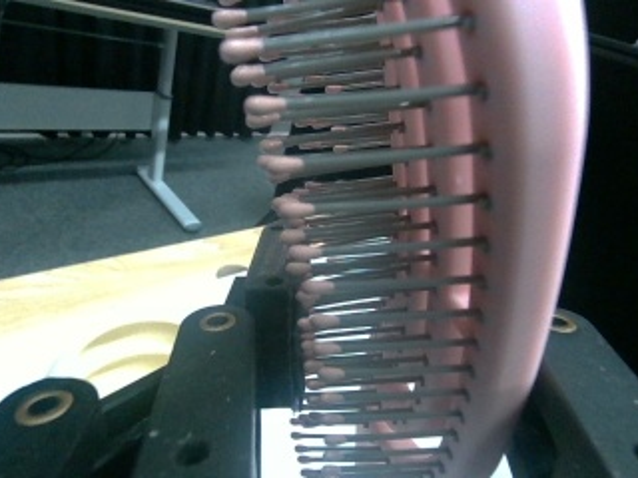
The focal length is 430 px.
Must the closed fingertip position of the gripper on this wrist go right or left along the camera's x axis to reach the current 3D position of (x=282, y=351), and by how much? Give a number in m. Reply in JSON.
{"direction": "left", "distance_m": 0.017}

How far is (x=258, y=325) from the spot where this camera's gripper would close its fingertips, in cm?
4.0

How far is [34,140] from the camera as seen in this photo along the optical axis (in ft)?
6.040

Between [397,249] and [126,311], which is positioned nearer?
[397,249]

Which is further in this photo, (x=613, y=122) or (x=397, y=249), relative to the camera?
(x=613, y=122)

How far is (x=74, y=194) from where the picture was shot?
1.611 meters

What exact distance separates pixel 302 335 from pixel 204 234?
1.576 m

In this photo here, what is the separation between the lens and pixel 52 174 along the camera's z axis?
168.0 cm

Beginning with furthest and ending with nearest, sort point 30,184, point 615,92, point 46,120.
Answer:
point 30,184 > point 46,120 > point 615,92

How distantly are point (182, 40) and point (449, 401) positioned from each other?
2.151 metres

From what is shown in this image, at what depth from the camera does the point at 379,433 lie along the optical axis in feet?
0.254

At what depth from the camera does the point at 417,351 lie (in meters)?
0.070

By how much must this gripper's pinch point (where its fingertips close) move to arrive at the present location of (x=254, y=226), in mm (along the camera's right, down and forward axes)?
(-271, -54, 1638)

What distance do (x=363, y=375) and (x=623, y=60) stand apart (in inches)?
42.12

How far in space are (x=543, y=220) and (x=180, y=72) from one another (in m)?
2.192

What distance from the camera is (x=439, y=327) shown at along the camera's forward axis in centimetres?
6.7

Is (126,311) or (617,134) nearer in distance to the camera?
(126,311)

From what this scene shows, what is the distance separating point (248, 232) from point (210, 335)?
21.09 inches

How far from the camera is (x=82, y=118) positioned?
1.540 m

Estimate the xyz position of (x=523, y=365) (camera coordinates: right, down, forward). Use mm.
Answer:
(30, 18, 63)

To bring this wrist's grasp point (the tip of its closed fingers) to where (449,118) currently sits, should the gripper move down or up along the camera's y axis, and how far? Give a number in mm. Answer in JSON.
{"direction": "up", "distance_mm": 18}

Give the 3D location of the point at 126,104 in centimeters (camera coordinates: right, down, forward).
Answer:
(-71.6, -50.1, 160.9)

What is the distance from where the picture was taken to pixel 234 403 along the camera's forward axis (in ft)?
0.187

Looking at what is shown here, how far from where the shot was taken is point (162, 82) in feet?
5.175

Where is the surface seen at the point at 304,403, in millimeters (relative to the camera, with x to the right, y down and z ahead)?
(-3, 32, 83)

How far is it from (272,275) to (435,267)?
0.109ft

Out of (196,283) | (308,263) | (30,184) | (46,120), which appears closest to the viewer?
(308,263)
